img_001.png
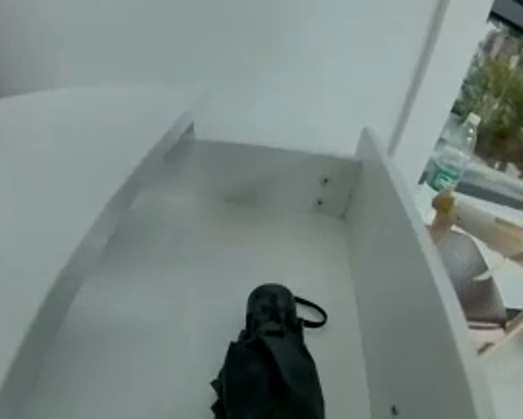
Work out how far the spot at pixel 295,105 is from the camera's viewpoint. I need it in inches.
26.3
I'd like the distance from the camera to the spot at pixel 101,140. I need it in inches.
8.5
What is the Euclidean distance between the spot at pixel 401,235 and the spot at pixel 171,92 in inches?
10.9
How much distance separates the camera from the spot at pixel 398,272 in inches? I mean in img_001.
7.8
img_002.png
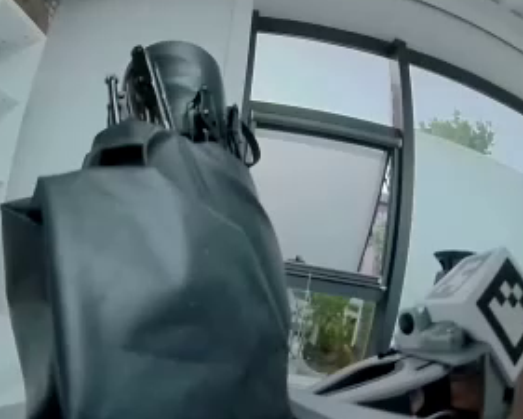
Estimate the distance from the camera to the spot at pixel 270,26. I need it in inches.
69.2
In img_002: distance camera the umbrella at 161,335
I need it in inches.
2.2
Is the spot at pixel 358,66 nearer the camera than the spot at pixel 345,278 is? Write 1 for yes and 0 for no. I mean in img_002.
0
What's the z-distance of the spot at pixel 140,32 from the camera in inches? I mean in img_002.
51.5
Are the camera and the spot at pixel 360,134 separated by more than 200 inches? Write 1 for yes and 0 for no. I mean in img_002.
0
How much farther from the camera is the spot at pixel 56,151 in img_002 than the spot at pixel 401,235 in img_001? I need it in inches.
36.2
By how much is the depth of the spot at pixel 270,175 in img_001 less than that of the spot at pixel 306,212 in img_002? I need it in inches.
53.0
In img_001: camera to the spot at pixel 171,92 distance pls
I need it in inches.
12.8
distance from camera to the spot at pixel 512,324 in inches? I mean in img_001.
19.7
